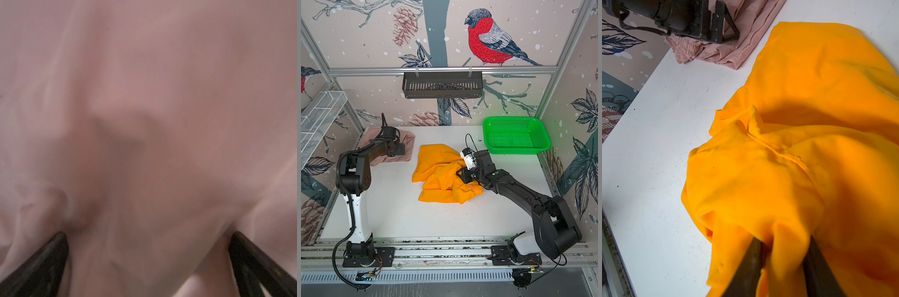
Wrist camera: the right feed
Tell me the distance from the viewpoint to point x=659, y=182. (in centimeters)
38.1 centimeters

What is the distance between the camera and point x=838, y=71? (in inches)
7.8 inches

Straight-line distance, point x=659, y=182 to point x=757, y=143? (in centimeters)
33.1 centimeters

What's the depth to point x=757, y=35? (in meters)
0.360 meters

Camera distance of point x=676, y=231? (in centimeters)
31.4 centimeters

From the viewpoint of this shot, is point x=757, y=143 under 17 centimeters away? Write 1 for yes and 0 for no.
1

